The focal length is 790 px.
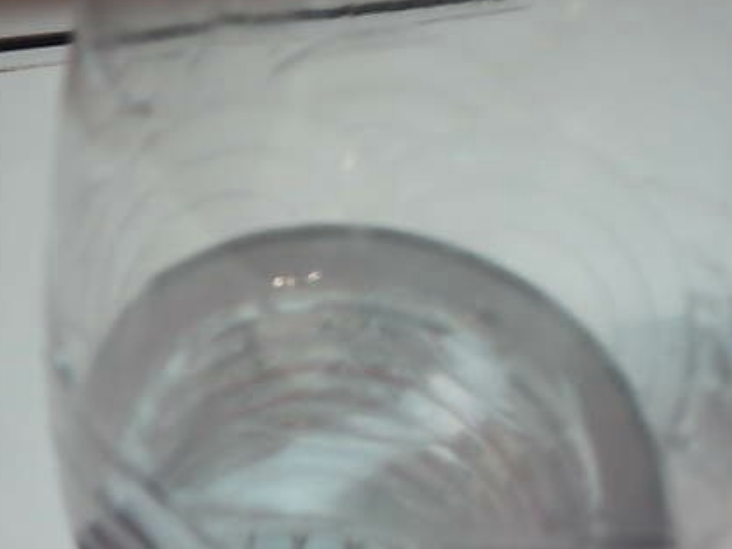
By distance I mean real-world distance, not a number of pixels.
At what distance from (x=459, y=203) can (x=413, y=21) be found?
170 millimetres

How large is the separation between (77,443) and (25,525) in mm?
26

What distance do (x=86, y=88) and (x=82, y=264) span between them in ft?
0.377

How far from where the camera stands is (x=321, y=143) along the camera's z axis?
35.4cm

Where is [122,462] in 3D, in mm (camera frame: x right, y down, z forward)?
(-67, 52, 218)

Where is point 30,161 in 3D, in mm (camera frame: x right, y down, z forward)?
(-130, -44, 312)

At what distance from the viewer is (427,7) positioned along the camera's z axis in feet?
1.573

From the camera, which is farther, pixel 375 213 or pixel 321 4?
pixel 321 4

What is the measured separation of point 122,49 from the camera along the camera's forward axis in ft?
1.255

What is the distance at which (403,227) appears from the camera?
1.047 feet

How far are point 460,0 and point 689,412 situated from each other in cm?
31.6

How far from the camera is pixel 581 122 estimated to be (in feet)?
1.349

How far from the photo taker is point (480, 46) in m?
0.454

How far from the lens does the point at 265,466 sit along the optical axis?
0.741 feet

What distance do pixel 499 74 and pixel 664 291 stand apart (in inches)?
6.72

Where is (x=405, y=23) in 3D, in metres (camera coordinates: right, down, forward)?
(0.023, -0.145, 0.458)

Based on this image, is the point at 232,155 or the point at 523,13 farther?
the point at 523,13

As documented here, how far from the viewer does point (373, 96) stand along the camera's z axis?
39.4 cm

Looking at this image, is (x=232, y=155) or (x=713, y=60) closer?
(x=232, y=155)

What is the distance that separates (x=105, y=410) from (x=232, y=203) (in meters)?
0.109

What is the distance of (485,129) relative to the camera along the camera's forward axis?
388mm
